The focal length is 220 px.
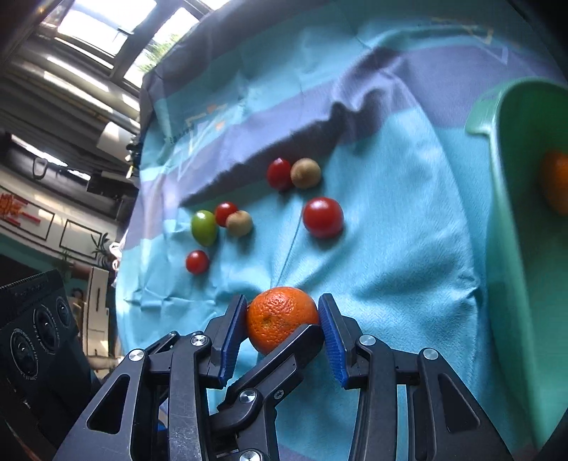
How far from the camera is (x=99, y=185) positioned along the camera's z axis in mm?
962

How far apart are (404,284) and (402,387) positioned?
0.216 feet

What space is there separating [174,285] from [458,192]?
0.280 meters

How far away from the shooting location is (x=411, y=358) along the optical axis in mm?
68

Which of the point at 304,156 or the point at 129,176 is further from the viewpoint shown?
the point at 129,176

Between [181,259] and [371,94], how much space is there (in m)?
0.270

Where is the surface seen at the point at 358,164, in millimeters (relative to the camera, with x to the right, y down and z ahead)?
(62, -66, 167)

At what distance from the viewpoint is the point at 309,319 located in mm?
106

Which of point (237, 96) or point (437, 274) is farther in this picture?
point (237, 96)

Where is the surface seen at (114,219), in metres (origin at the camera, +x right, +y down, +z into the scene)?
(-1.904, -0.273, 1.925)

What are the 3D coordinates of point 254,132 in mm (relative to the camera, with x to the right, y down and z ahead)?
(-40, -154, 276)

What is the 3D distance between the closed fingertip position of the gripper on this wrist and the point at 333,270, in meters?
0.048

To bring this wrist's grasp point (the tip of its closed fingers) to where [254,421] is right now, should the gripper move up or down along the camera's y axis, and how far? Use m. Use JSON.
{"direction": "down", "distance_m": 0.024}

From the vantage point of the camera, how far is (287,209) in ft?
0.667

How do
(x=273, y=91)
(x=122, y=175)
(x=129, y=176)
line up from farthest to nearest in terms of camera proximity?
(x=122, y=175)
(x=129, y=176)
(x=273, y=91)

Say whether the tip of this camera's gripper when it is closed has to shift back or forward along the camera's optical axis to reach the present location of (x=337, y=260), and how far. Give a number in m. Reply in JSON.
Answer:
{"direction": "forward", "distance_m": 0.028}

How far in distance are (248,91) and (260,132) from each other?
0.550 ft

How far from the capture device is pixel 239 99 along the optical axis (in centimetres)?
35.8

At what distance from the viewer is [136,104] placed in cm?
90.3

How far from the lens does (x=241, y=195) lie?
0.240 metres

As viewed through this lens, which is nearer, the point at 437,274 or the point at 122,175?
the point at 437,274

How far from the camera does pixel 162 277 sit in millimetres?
302

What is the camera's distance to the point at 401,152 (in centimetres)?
12.8

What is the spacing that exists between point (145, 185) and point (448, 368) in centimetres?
57.9

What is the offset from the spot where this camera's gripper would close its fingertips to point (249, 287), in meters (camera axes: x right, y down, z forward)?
(-0.031, 0.002, 0.060)

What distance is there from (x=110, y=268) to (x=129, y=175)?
1651 millimetres

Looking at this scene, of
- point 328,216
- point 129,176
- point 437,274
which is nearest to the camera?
point 437,274
